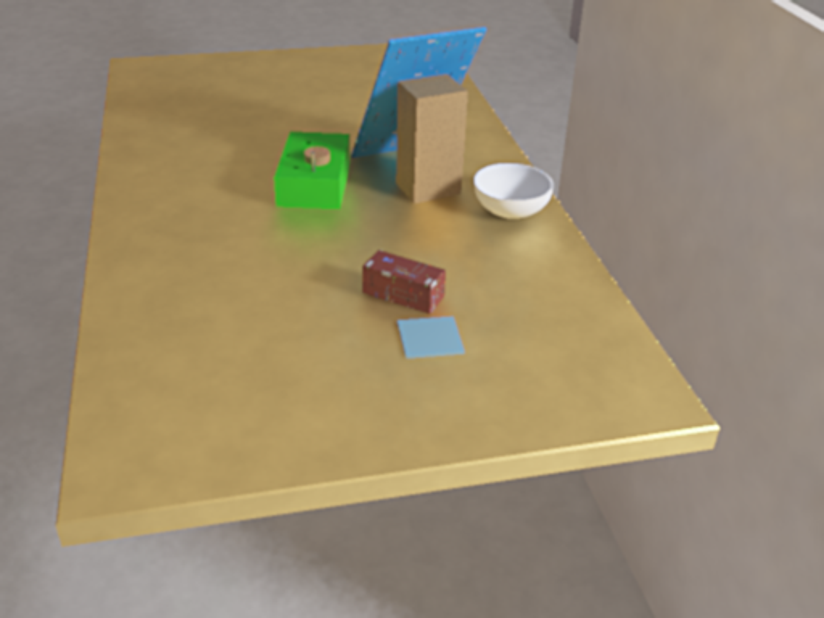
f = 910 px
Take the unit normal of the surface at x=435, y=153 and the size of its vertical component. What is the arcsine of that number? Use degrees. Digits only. 0
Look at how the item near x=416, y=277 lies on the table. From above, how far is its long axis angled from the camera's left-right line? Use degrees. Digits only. 27
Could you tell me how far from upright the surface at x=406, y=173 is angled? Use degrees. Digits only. 0
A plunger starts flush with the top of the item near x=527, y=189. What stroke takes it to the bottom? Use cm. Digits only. 3.7
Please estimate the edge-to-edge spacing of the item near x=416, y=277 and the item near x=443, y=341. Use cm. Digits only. 1.0
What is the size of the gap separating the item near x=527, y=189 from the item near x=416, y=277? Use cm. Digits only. 16.9
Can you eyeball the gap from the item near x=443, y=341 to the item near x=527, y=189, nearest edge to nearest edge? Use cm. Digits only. 20.5
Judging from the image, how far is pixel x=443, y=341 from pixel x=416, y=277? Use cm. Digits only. 7.9
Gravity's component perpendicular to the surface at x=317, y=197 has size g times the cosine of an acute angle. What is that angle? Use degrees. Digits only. 90
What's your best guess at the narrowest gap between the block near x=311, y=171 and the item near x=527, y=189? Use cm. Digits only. 16.8
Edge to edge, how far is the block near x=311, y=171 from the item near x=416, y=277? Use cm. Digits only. 15.9
